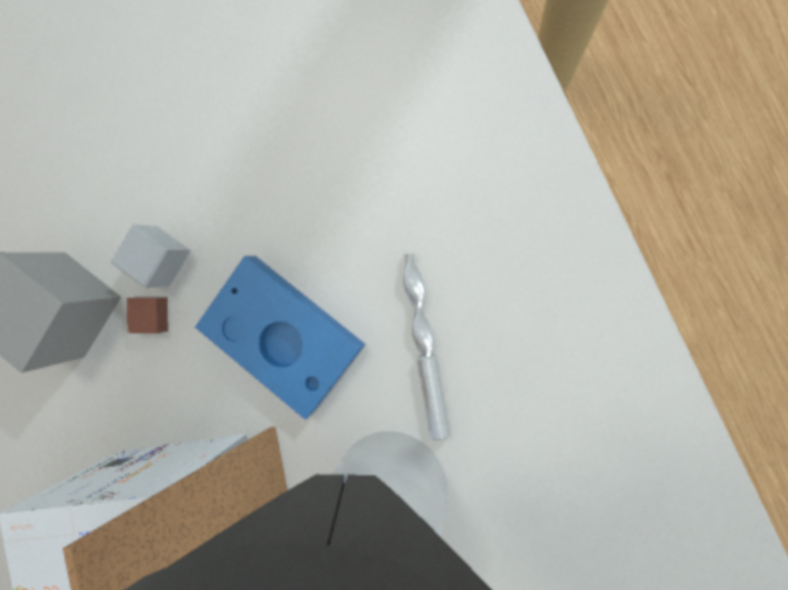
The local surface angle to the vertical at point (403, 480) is 0°.
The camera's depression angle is 79°.
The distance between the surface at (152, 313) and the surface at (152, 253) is 4.5cm.
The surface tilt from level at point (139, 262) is 0°.
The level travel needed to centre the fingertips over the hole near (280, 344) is 9.4cm.
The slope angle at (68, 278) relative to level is 90°.
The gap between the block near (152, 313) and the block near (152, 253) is 0.8cm.
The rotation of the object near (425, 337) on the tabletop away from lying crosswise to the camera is 80°.
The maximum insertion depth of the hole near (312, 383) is 0.6cm.
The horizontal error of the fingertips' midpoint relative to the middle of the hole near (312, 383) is 7.6cm.
